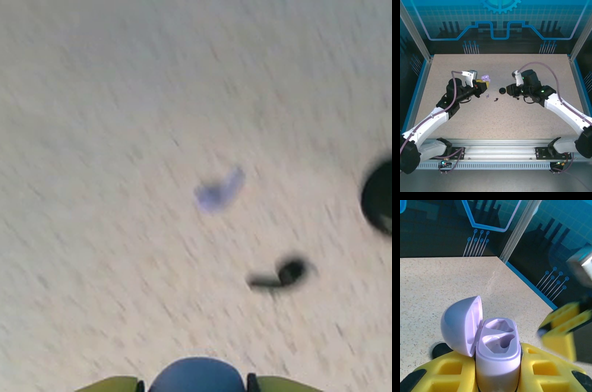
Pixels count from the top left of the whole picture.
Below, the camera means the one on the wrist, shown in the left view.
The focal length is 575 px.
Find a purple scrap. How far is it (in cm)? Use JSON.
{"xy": [218, 187], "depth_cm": 35.0}
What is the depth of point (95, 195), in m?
0.385
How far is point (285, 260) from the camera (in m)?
0.313
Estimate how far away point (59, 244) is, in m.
0.382
